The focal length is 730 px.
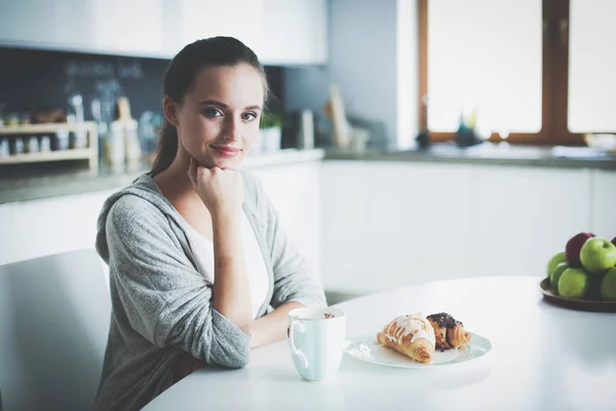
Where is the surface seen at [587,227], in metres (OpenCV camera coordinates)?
(1.22, 0.10, 3.20)

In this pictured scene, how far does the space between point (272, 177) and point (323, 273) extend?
74 centimetres

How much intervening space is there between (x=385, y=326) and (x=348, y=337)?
0.07 m

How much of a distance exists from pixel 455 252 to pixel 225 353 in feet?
8.41

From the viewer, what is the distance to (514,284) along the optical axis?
64.9 inches

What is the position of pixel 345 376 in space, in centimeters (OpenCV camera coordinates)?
(6, 25, 108)

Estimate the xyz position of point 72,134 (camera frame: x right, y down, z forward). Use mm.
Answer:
(-936, -283, 2904)

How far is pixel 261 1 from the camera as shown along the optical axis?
359 centimetres

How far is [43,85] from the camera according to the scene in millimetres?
2994

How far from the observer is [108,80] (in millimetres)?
3277

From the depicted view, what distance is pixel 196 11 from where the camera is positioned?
318 centimetres

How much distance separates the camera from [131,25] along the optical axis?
2859 millimetres

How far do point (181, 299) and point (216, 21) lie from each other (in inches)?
90.7

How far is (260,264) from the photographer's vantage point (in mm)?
1532

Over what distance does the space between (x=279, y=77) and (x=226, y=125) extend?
304cm

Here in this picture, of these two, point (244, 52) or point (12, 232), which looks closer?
point (244, 52)

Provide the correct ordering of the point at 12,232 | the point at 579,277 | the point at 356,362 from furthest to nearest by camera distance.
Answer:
1. the point at 12,232
2. the point at 579,277
3. the point at 356,362

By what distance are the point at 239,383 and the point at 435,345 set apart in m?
0.33

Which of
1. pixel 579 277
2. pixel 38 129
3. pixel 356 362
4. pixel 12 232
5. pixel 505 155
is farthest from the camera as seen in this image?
pixel 505 155

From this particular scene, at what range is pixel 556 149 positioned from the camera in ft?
11.7

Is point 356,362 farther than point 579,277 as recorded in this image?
No

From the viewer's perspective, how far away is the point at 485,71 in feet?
13.0

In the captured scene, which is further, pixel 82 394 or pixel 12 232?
pixel 12 232
